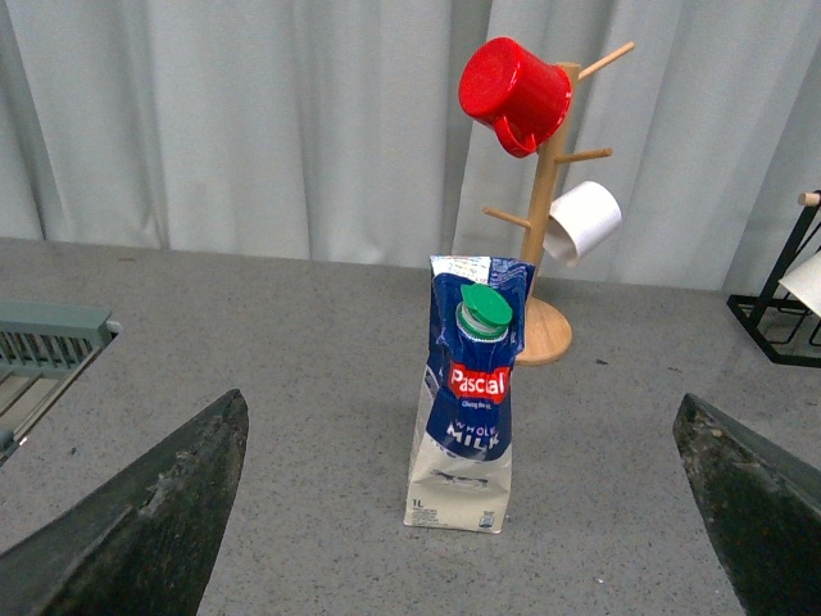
### Where is the red cup relative to my fingertips, in my own frame in millimetres?
73 mm to the right, then 20 mm up, then 356 mm forward

### need to line the fingers up with the milk, which way, left or right?
right

### Depth of the milk from the viewer in millimetres?
289 mm

